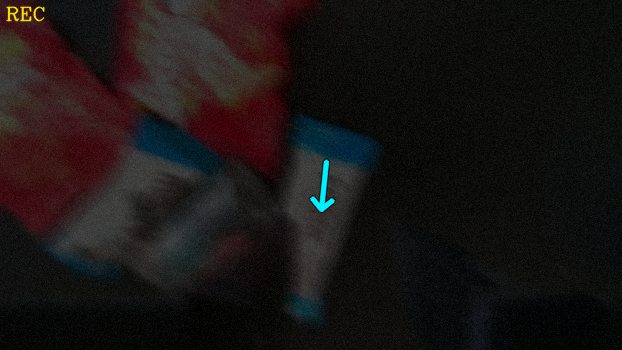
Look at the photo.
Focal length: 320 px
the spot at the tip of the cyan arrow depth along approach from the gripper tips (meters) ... 0.027
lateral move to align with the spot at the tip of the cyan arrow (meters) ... left: 0.009
